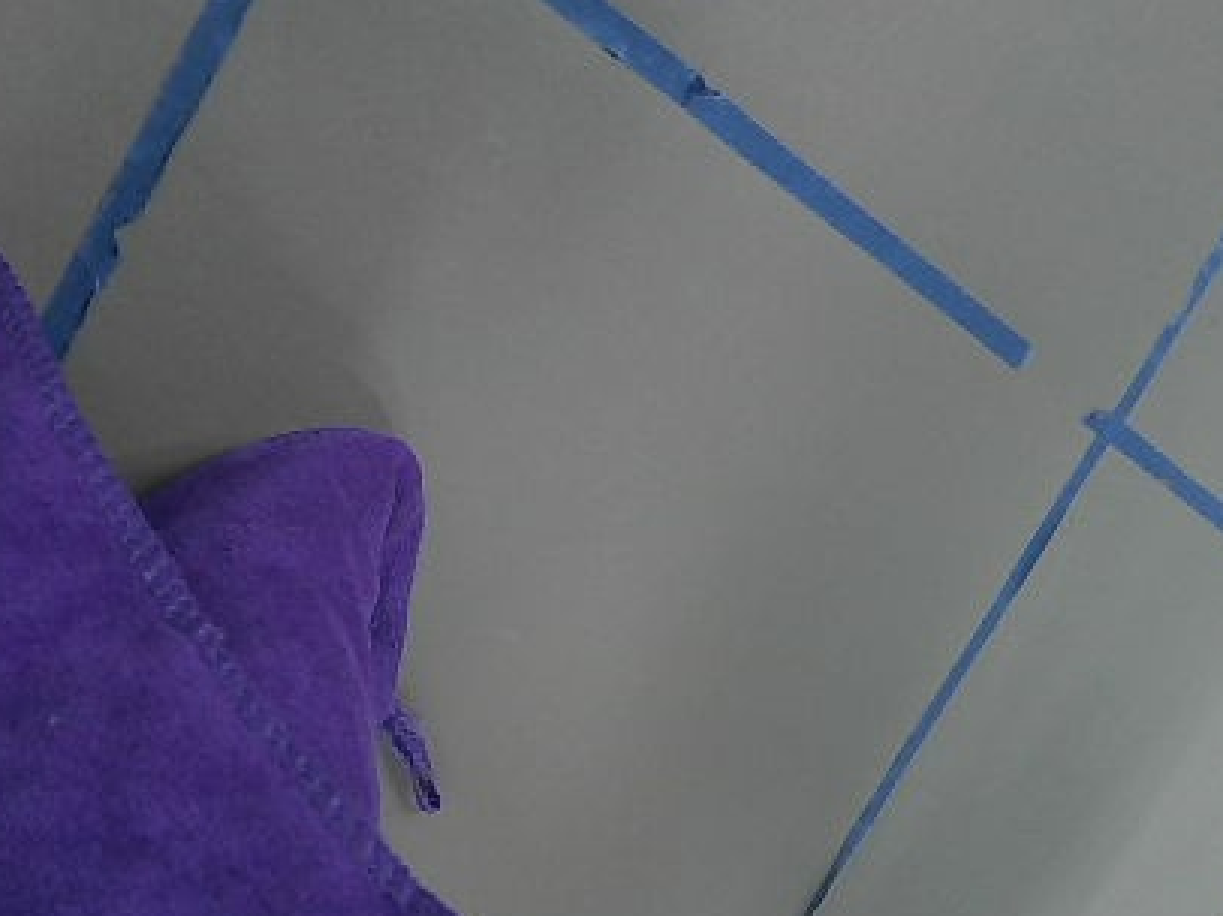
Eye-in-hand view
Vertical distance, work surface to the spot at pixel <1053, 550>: 0 inches.
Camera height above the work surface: 12 inches.
